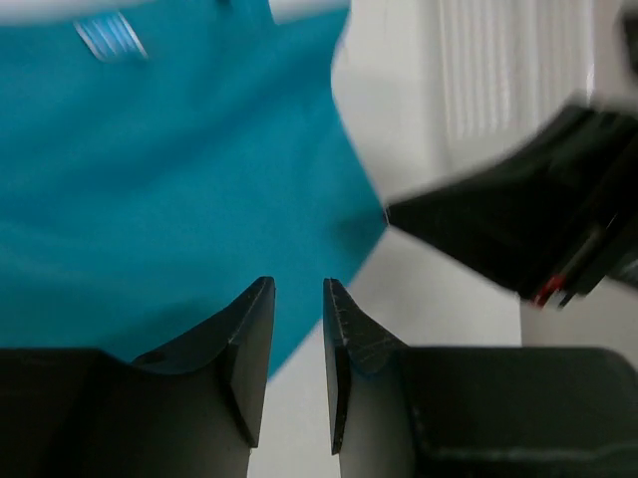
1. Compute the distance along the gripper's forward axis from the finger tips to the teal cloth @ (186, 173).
3.6 in.
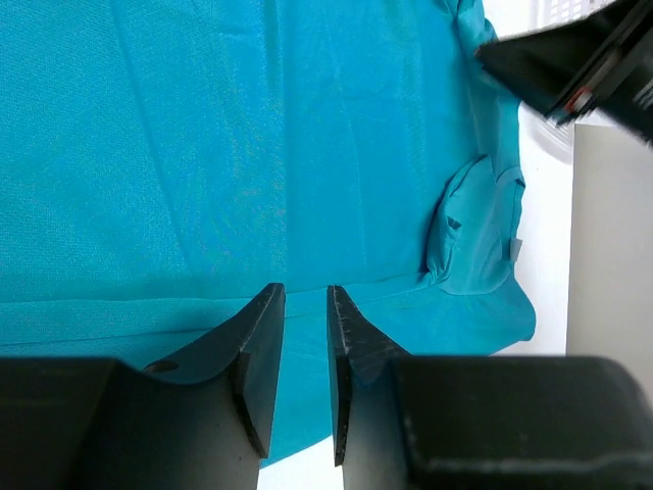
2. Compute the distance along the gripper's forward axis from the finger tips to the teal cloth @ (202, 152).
2.6 in.
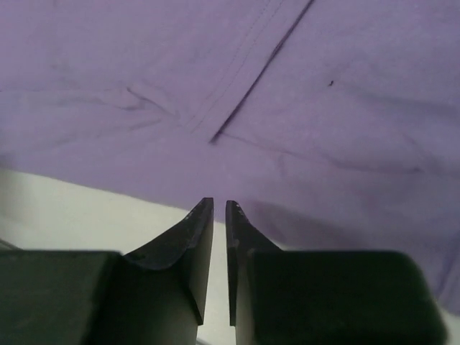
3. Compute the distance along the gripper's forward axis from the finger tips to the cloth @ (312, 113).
2.1 in.
